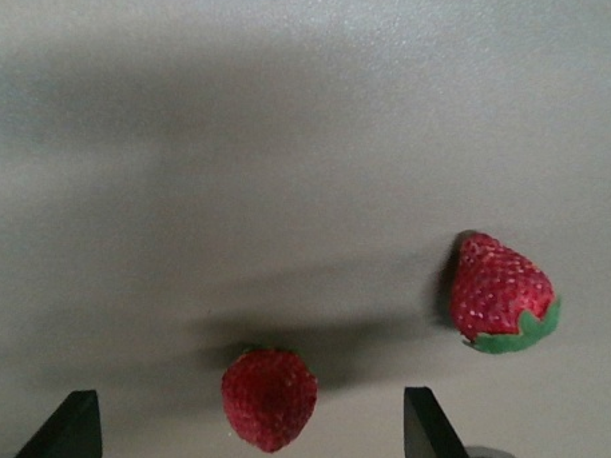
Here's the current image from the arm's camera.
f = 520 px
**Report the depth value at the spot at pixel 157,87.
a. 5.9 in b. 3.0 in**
a.

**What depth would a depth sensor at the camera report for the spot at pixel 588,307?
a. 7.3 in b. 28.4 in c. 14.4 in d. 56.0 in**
a.

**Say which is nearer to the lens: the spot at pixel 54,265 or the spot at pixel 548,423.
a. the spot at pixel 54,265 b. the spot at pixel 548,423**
a.

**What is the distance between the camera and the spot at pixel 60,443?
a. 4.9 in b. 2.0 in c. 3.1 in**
a.

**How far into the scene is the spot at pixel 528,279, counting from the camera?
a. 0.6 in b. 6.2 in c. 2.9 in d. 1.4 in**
b.

